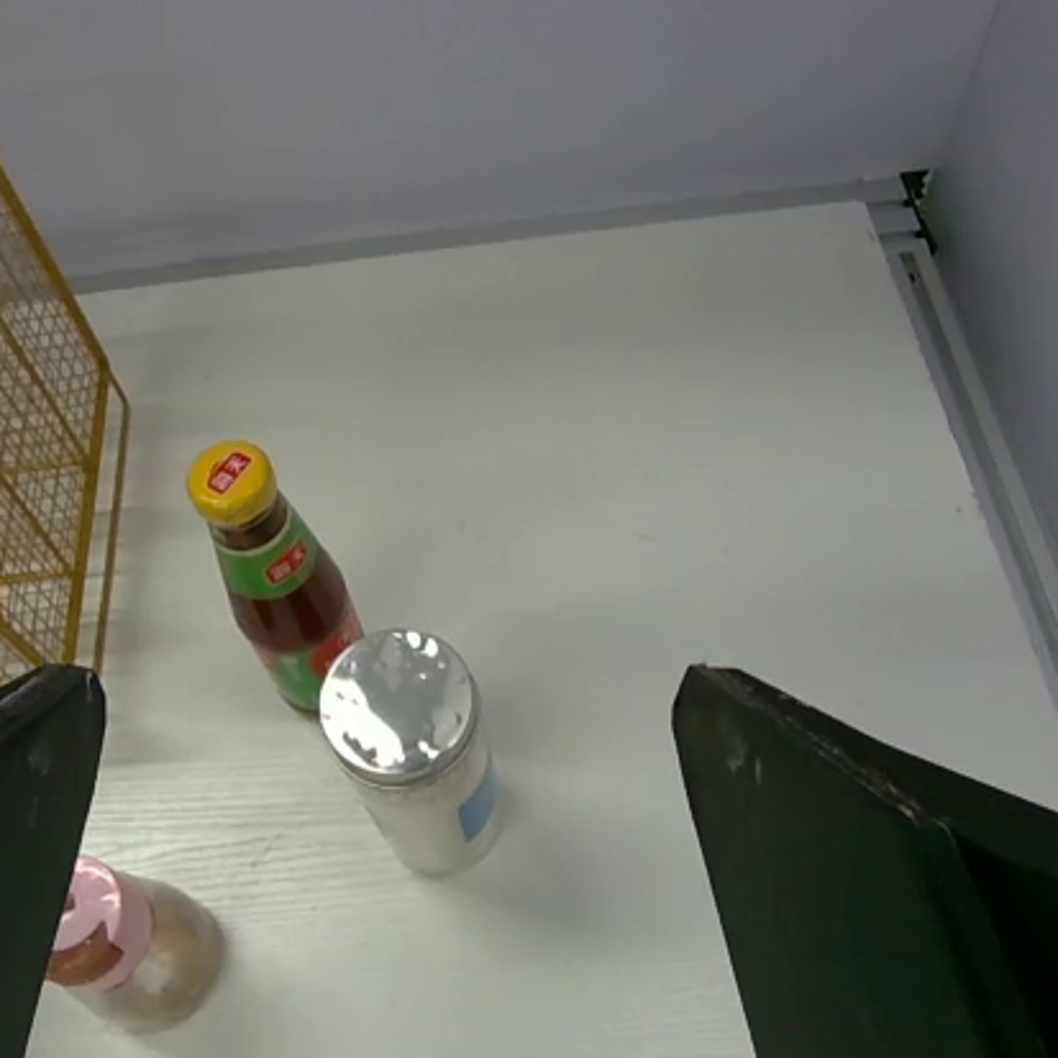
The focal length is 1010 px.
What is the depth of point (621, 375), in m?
0.611
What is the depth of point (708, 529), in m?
0.548
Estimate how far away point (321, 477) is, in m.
0.604
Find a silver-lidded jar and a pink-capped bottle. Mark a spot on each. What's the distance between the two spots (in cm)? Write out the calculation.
Silver-lidded jar: pixel (400, 716), depth ≈ 36.2 cm
Pink-capped bottle: pixel (139, 946), depth ≈ 39.7 cm
Gap across the image ≈ 14.2 cm
Depth gap = 39.7 − 36.2 = 3.5 cm
Distance = √(gap across the image² + depth gap²) = √(14.2² + 3.5²) = 14.6 cm
